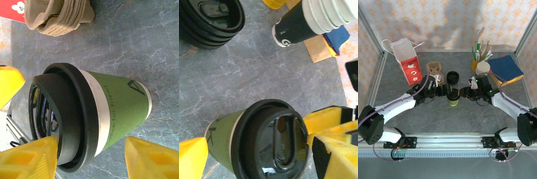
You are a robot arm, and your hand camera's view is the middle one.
### Need depth of the takeout coffee at pixel (263, 141) from the camera. I need it in centimeters. Leave out the unit.
12.3

### how much do we shift the wrist sideways to center the fingers on the takeout coffee at pixel (263, 141)
I need it in centimeters.
right by 0.3

